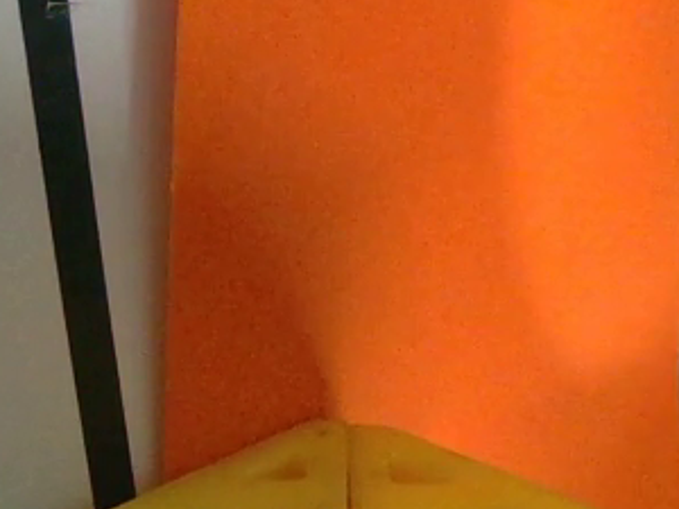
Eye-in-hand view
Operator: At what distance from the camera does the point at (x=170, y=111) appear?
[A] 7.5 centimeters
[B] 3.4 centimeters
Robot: [A] 7.5 centimeters
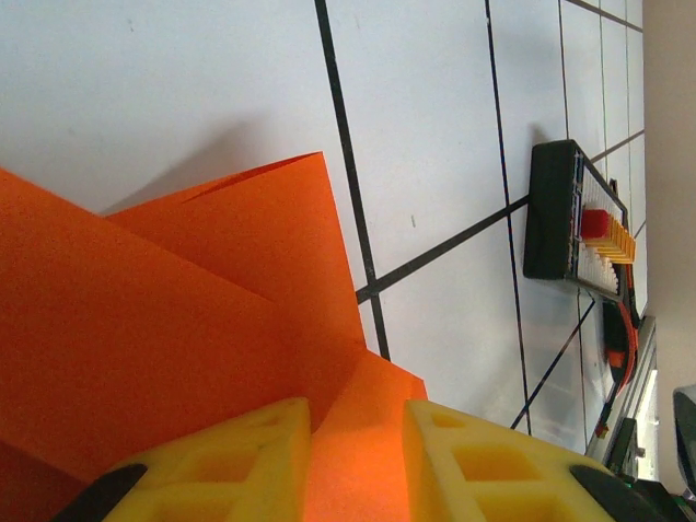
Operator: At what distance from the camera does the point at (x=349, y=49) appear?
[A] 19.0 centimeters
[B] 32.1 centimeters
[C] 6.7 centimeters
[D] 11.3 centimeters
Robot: [D] 11.3 centimeters
